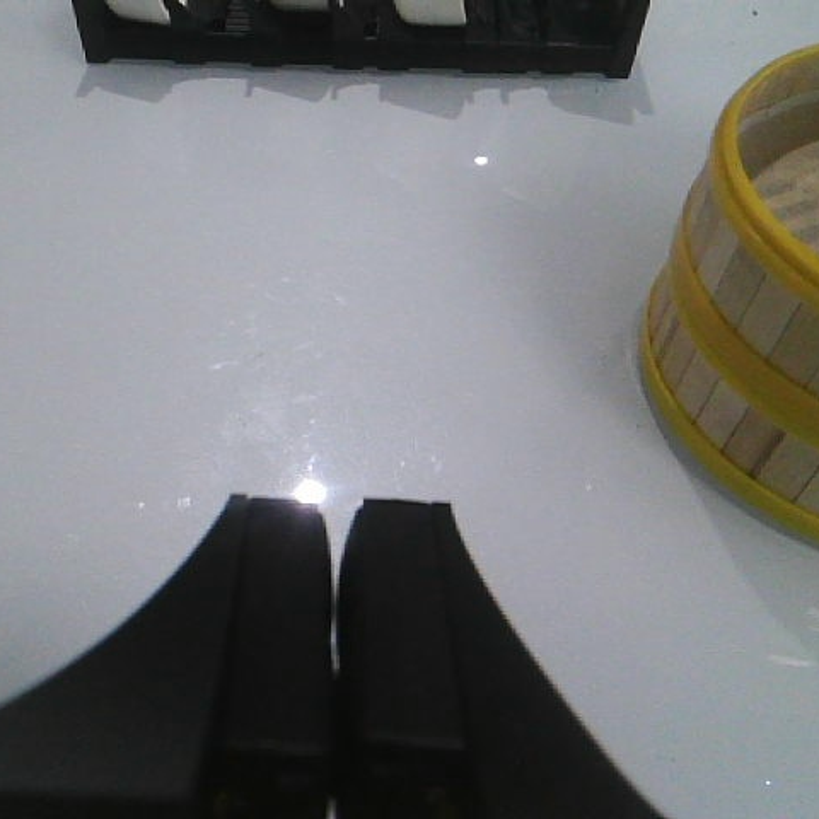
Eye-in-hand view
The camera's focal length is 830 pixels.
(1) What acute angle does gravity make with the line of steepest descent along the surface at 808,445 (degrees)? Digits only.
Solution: 2
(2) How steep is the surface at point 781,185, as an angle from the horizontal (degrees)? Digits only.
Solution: 4
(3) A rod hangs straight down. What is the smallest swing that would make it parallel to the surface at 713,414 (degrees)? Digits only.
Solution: 0
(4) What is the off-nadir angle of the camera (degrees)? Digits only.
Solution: 37
